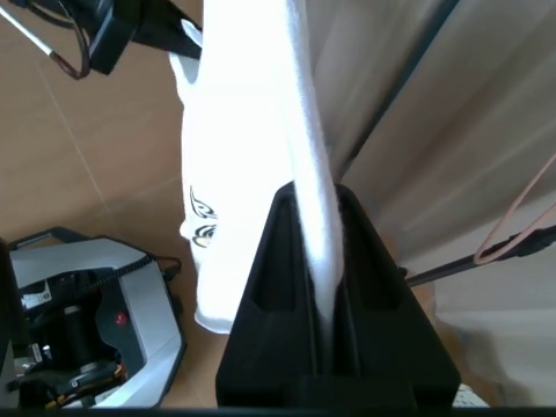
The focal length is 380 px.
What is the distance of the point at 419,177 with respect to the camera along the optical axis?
1113 millimetres

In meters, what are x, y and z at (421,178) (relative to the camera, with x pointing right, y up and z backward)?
(0.430, 0.088, -1.107)

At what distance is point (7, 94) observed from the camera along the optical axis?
1374mm

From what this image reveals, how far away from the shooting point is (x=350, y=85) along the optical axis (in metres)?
1.20

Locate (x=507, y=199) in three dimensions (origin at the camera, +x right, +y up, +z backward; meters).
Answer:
(0.508, 0.019, -0.806)

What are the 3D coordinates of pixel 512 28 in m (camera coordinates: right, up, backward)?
(0.427, 0.328, -0.661)

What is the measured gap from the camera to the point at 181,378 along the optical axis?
3.752 feet

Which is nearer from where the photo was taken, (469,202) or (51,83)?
(469,202)

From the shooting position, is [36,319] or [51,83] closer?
[36,319]

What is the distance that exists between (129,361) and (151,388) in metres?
0.09

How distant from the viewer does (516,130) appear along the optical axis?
28.90 inches

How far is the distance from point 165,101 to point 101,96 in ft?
0.77

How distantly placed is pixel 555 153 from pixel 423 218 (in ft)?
1.89

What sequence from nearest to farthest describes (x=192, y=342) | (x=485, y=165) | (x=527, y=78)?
(x=527, y=78) → (x=485, y=165) → (x=192, y=342)

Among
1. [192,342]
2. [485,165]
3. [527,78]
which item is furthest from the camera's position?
[192,342]

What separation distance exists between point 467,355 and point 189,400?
3.083 feet

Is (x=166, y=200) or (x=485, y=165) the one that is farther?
(x=166, y=200)

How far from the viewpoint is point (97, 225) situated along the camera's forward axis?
4.144 ft

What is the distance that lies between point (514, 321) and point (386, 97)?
2.315 feet

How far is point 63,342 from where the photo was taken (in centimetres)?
92.4

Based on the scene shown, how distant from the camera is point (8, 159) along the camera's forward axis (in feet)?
4.24

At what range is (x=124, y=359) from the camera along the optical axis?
913 millimetres

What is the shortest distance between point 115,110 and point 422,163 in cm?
111.4
